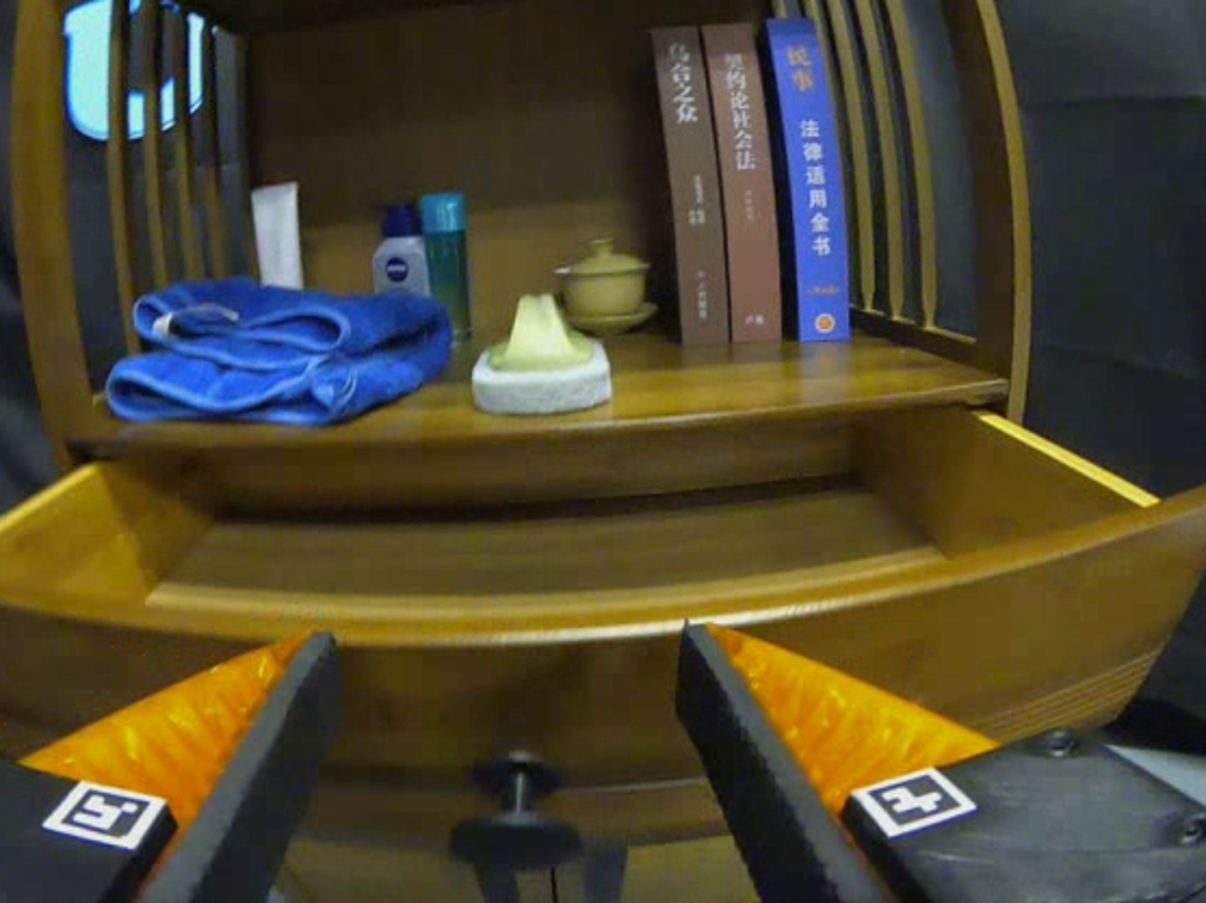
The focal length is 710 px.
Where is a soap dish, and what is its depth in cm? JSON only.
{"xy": [564, 388], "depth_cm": 35.3}
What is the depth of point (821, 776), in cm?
7.9
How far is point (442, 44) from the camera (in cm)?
62.2
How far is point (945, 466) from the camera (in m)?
0.344
